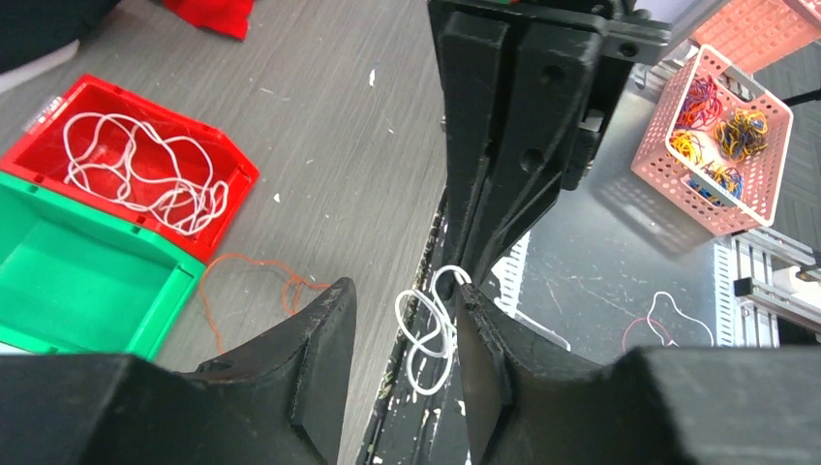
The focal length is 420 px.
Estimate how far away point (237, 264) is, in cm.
46.1
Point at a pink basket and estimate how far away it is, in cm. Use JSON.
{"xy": [659, 165], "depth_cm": 65.9}
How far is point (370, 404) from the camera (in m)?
0.453
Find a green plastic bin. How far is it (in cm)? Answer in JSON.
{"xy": [98, 280], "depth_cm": 41.3}
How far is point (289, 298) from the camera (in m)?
0.466
